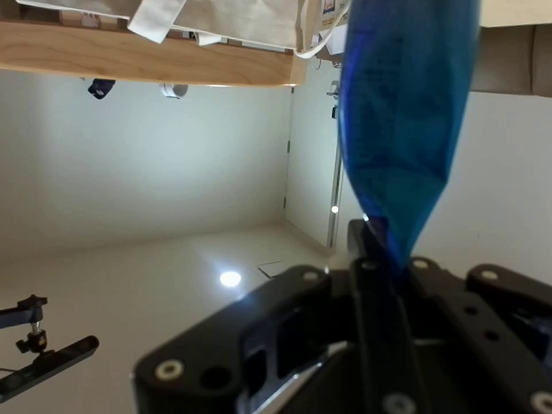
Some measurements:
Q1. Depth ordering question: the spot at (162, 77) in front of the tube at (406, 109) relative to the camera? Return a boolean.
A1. False

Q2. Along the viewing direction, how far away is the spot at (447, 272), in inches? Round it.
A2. It's roughly 5 in from the lens.

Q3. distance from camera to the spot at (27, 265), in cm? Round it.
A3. Approximately 349 cm.

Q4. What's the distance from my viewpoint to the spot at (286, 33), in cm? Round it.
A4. Roughly 46 cm from the viewpoint.

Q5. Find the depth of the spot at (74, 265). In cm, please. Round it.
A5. Depth: 360 cm.

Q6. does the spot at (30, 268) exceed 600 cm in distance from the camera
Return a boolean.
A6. False

